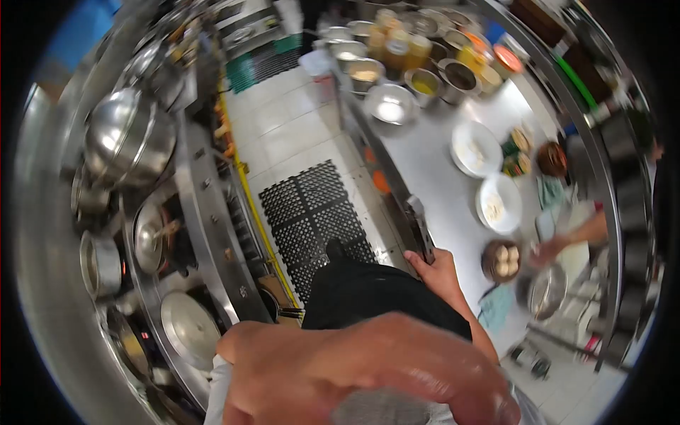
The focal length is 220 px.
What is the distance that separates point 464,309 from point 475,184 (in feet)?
1.402

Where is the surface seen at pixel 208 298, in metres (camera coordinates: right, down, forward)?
(-0.483, 0.336, 0.652)

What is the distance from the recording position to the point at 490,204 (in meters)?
0.593

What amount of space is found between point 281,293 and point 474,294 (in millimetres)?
1058

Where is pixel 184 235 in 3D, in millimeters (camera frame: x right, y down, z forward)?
(-586, 107, 671)

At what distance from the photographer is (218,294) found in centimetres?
67.2

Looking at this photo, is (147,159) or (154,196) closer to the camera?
(147,159)

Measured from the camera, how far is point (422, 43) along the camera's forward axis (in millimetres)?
530

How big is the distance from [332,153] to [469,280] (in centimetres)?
121.8

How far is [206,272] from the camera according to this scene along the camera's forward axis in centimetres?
65.9

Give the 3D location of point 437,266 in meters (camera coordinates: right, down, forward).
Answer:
(0.194, 0.115, 0.385)

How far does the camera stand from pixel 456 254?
62.6 centimetres

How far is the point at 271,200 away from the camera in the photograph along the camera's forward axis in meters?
1.493

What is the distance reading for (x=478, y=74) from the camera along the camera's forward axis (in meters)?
0.557

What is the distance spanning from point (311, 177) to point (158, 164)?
39.94 inches

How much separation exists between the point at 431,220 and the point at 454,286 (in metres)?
0.327

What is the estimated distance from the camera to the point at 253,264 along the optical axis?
1.488 metres

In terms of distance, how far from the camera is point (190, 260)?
639 millimetres

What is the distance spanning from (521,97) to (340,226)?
52.52 inches

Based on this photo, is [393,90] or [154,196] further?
[154,196]
